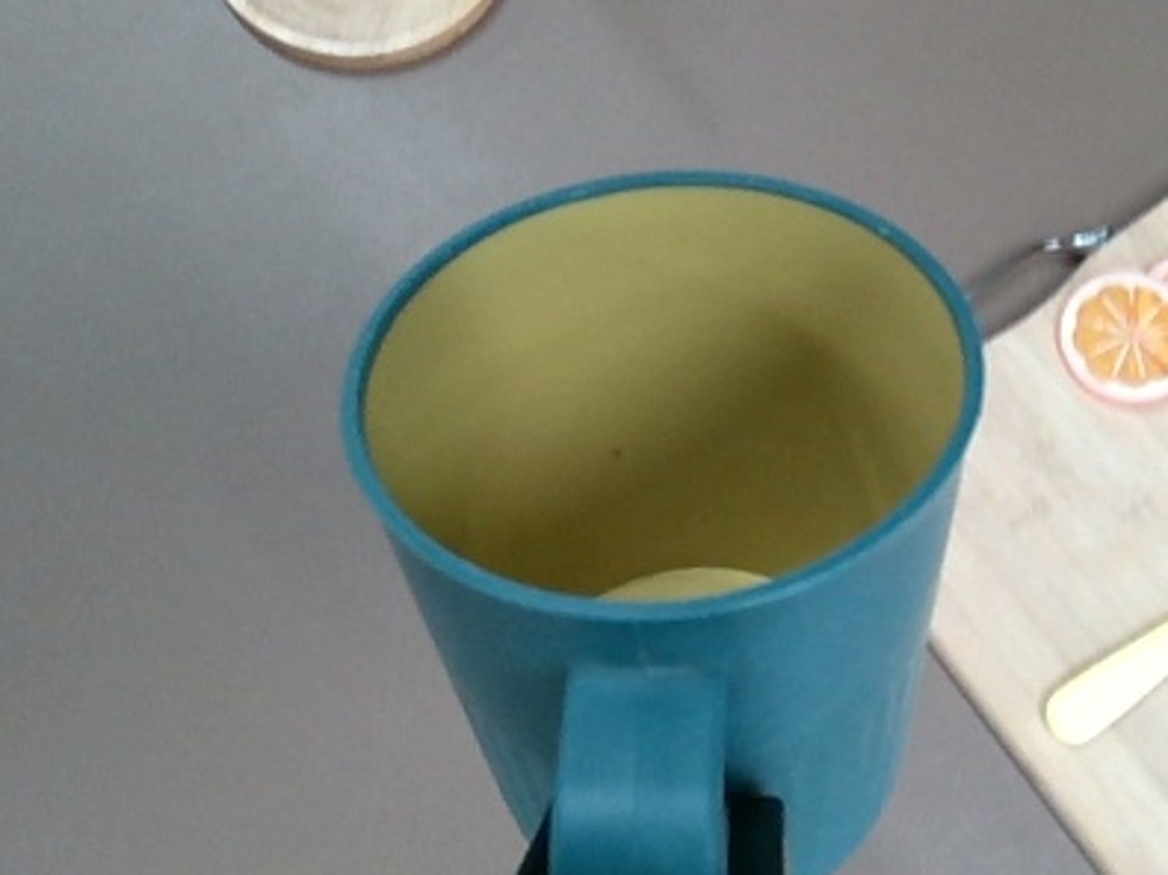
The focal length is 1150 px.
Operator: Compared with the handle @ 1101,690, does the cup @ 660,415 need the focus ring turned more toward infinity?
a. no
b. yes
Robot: a. no
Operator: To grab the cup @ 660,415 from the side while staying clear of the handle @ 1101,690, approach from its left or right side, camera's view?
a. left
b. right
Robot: a. left
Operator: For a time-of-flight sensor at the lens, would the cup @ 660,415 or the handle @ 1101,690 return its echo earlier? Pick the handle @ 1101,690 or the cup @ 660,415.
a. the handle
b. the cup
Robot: b. the cup
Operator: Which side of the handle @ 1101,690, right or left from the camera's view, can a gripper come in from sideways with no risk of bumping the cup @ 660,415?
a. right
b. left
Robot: a. right
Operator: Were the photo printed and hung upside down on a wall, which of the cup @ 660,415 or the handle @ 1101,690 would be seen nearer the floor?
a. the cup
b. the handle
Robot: a. the cup
